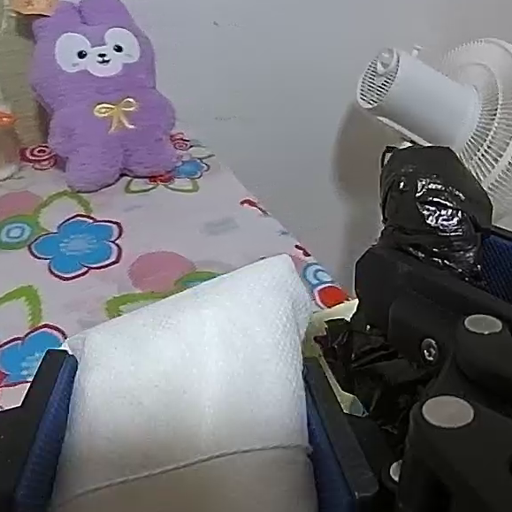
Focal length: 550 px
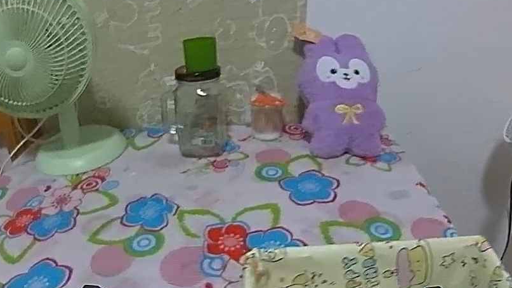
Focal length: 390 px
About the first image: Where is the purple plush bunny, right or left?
Left
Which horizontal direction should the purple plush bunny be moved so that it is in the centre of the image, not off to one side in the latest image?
Left
